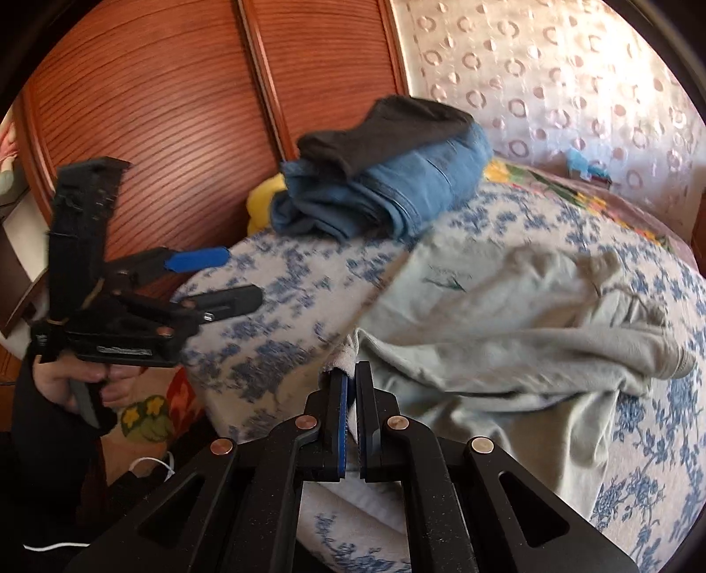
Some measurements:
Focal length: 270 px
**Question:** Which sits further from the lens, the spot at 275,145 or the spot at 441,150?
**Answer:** The spot at 275,145

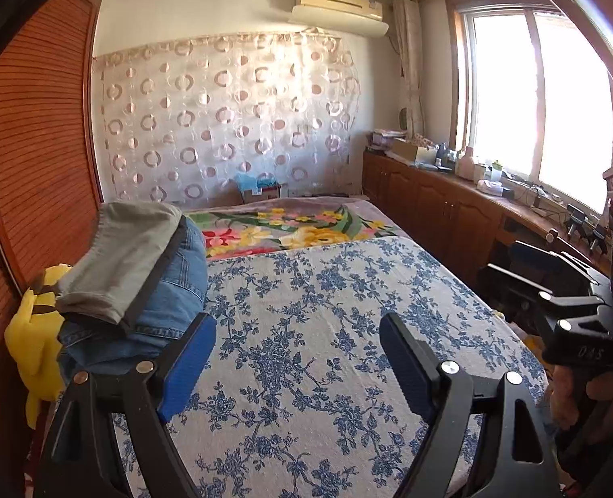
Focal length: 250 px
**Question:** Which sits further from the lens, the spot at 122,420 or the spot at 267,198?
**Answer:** The spot at 267,198

